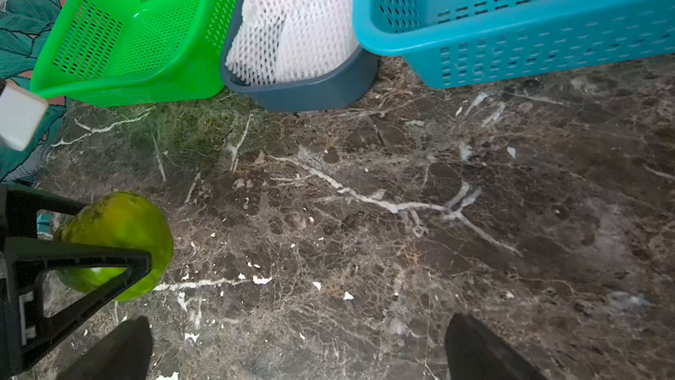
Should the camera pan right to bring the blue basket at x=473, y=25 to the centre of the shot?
Yes.
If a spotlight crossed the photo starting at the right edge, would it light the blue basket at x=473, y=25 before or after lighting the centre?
Before.
